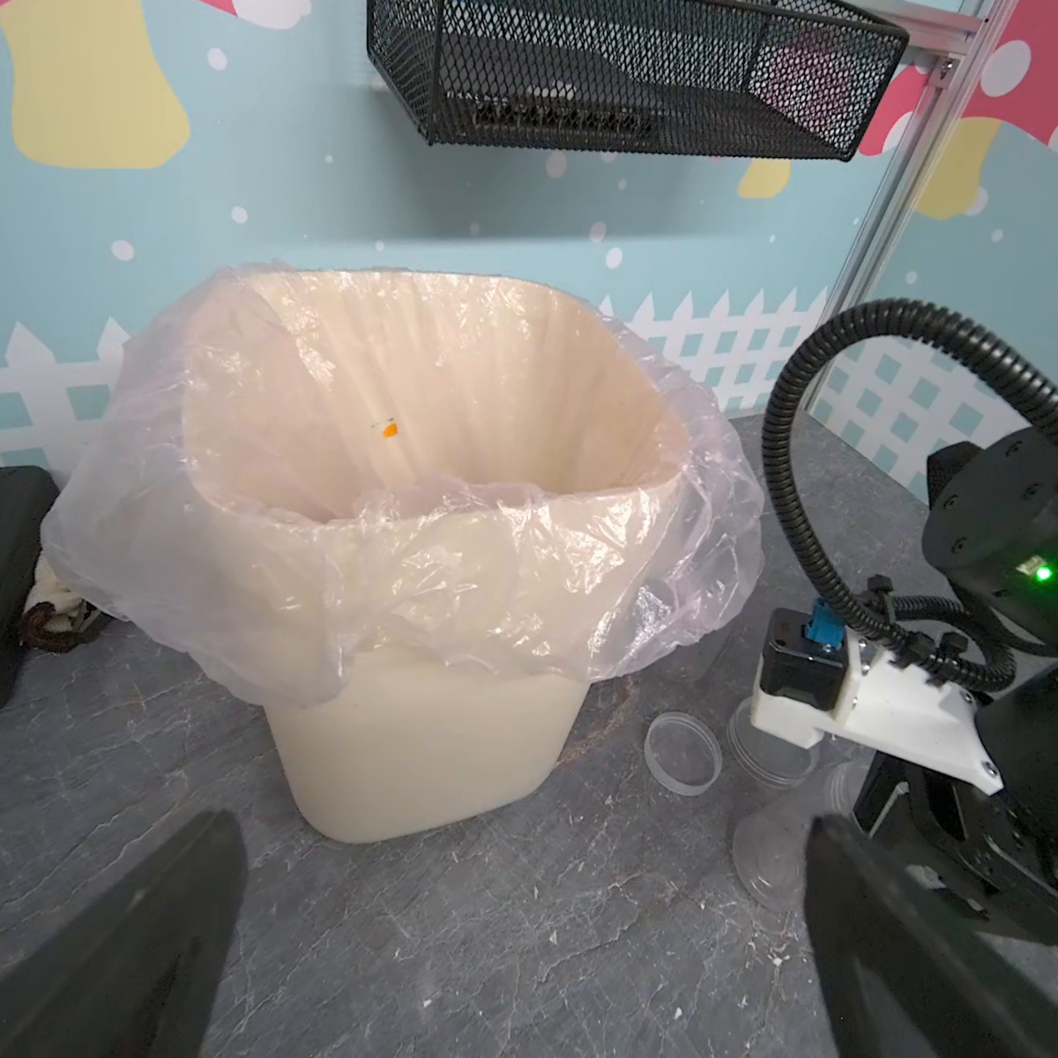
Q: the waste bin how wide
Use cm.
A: 24.6
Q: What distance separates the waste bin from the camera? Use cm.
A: 18.5
